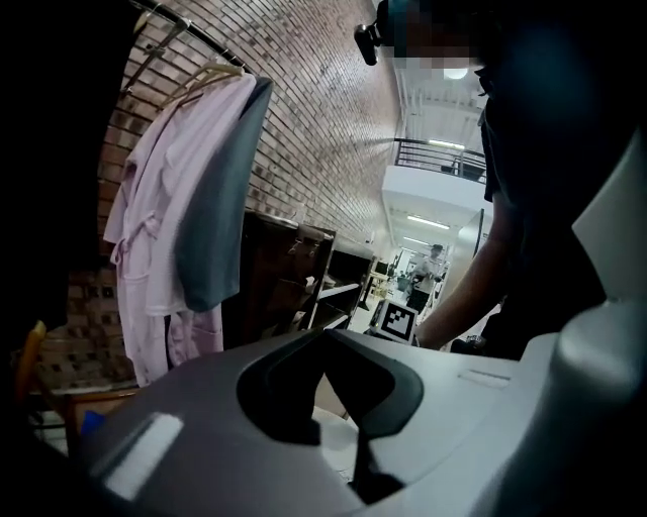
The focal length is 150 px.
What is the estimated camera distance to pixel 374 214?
3047 millimetres

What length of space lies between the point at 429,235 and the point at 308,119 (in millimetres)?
5235

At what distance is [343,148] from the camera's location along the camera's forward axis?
1310 millimetres

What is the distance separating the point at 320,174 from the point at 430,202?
105.66 inches

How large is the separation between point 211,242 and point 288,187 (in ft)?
2.71

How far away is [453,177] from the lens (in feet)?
7.39

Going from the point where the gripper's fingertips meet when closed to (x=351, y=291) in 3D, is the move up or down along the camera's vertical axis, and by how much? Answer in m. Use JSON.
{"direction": "down", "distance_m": 0.246}

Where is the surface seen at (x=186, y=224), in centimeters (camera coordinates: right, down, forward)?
(-20.6, -5.0, 18.3)

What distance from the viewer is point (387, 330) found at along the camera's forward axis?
0.22 metres

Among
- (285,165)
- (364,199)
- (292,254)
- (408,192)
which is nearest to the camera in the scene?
(292,254)

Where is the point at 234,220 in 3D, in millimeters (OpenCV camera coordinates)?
(-167, -69, 260)

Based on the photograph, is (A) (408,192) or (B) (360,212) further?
(A) (408,192)

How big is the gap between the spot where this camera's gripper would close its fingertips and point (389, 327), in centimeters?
16.4

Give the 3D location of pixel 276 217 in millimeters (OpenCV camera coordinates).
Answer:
(-131, -112, 412)

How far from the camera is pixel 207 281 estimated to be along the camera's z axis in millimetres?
226

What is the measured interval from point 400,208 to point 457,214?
1382mm

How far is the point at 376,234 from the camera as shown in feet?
12.41

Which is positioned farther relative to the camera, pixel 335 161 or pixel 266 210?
pixel 335 161

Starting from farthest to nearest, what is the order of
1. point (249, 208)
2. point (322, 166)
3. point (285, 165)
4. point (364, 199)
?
point (364, 199), point (322, 166), point (285, 165), point (249, 208)

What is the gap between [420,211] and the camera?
10.812 feet

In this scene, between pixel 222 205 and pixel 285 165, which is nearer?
pixel 222 205

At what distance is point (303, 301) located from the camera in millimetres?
587

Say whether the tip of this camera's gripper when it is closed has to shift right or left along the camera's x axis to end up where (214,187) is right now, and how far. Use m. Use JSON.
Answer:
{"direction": "left", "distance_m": 0.182}

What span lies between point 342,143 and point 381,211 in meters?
2.60

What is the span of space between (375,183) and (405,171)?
94.2cm

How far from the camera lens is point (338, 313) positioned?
4.031 feet

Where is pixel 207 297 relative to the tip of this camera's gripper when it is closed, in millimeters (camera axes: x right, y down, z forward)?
(-212, 18, 119)
